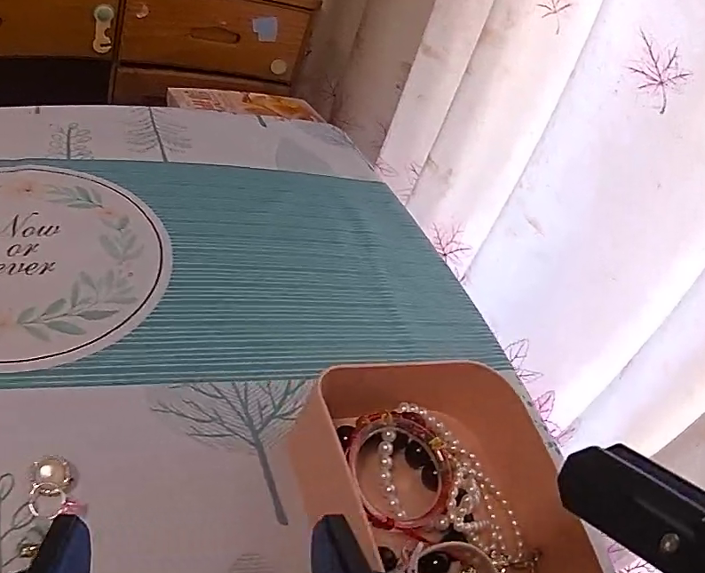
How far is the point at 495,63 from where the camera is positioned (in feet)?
1.907

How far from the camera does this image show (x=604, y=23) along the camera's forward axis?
42.1cm

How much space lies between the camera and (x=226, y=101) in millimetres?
809

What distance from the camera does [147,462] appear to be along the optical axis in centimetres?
22.9

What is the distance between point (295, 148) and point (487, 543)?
1.283ft

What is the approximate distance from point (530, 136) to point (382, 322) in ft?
1.133

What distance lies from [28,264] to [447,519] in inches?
11.05

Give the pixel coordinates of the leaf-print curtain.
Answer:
(661, 86)

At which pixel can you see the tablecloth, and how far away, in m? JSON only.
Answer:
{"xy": [4, 344], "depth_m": 0.242}

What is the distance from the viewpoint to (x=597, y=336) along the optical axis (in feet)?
1.630

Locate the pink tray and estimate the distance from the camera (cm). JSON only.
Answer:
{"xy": [586, 557], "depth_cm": 23.8}

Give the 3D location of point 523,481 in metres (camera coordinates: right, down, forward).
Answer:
(0.102, 0.103, 0.285)

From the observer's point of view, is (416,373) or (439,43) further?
(439,43)

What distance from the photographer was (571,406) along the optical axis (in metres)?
0.539

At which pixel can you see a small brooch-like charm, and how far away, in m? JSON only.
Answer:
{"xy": [53, 481], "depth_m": 0.199}

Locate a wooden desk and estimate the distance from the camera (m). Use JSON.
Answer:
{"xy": [4, 33], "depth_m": 0.717}

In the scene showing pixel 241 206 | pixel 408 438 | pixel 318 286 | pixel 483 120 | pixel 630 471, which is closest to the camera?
pixel 630 471

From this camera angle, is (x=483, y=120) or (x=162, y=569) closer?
(x=162, y=569)

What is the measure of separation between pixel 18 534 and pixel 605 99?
53.1 centimetres

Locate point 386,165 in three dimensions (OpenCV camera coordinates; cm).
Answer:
(5.8, -18.6, 83.2)

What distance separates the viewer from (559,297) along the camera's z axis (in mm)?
520

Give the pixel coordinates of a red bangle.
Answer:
(395,473)

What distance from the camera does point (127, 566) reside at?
18.8 cm
